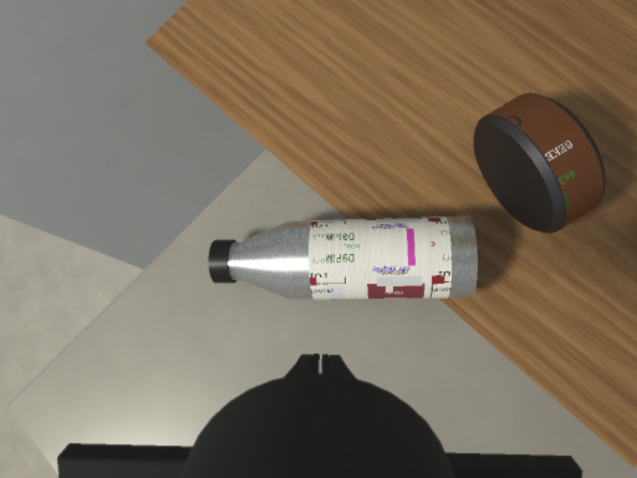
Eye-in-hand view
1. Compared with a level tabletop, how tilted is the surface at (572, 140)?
10 deg
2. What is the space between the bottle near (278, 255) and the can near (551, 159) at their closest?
0.032 m
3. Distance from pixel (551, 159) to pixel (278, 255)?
0.167 m
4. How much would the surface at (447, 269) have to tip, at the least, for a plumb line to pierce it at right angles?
28 deg
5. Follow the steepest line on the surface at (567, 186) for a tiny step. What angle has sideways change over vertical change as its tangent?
52 deg
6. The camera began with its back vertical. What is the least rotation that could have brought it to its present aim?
74 deg
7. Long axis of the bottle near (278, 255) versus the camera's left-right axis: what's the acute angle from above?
0 deg
